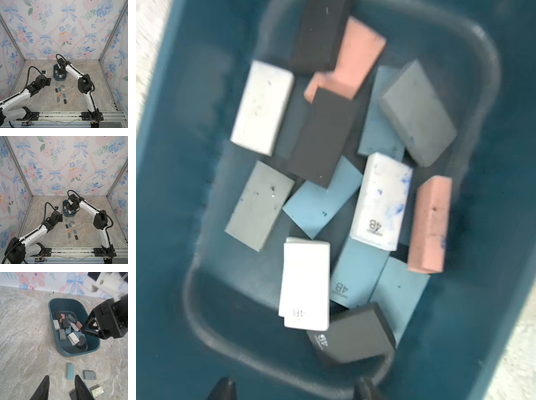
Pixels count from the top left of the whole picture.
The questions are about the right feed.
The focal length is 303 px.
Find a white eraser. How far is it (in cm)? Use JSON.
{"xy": [304, 285], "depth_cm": 16.4}
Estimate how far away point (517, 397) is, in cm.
18.0
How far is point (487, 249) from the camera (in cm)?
13.4
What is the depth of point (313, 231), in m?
0.171
